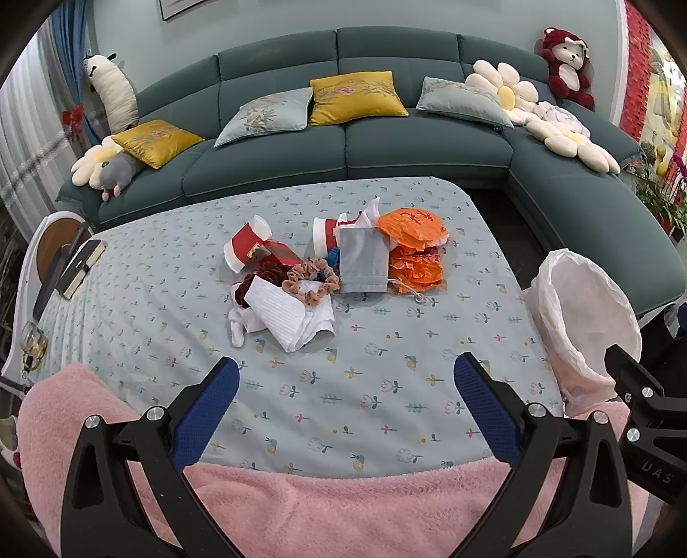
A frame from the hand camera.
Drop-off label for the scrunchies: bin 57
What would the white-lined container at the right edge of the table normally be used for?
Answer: holding trash
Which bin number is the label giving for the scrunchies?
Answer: The scrunchies go in bin 57.
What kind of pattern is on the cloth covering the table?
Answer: It has small scattered flower and plant motifs on a pale background.
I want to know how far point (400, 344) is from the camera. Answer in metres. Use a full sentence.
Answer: From the viewpoint of this photo, point (400, 344) is 0.319 m away.
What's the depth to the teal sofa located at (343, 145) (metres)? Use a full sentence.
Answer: The teal sofa located at (343, 145) has a depth from the camera of 0.904 m.
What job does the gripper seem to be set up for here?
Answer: sorting or clearing the tabletop pile
